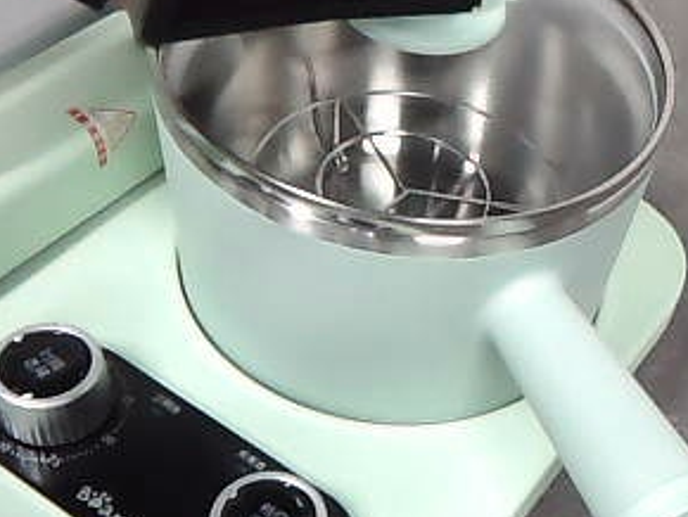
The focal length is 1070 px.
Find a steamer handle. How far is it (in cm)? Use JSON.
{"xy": [651, 496], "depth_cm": 26.7}
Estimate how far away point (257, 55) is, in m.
0.35
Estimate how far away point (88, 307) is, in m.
0.36
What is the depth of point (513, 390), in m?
0.35
